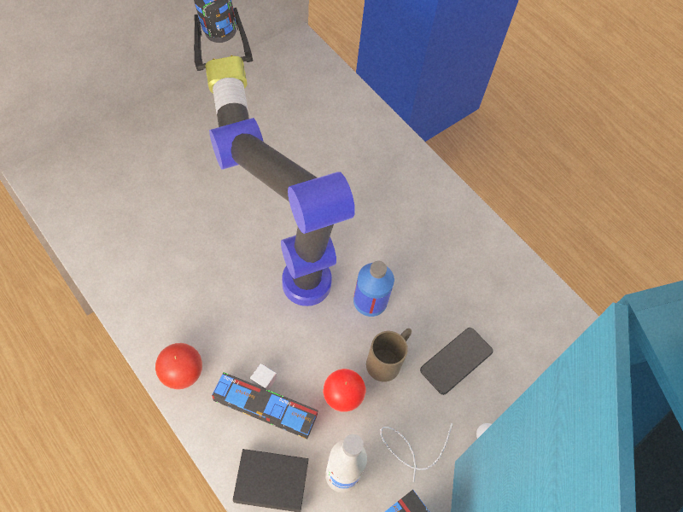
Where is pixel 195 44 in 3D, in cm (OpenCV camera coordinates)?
(-28.2, -41.0, 133.7)

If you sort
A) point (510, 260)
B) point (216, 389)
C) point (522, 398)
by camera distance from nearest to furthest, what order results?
point (522, 398) < point (216, 389) < point (510, 260)

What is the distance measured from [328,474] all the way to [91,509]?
1.013m

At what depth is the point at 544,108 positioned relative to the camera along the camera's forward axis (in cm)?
265.8

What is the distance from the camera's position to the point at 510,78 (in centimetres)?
272.0

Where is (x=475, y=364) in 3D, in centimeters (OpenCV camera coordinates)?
(25.9, 21.0, 132.6)

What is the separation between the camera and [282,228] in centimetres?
145.1

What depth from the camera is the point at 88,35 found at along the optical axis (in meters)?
1.351

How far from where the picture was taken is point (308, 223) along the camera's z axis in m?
1.027

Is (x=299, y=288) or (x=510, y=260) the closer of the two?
(x=299, y=288)

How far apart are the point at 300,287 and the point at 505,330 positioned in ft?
1.374

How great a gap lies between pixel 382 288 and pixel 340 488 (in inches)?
14.17

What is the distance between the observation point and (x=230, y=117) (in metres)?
1.244

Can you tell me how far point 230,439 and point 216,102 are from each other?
615 millimetres

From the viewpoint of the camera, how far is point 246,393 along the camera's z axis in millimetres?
1239

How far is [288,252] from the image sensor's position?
1.236m

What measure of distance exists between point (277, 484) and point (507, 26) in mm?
1712

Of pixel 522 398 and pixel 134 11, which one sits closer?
pixel 522 398

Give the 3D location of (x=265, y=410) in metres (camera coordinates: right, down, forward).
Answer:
(-0.135, 0.275, 1.227)

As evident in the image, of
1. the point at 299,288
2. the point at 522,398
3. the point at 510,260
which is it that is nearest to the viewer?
the point at 522,398

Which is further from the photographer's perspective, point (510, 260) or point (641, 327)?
point (510, 260)

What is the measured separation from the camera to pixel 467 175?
8.142ft

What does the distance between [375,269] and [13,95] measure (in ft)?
2.569
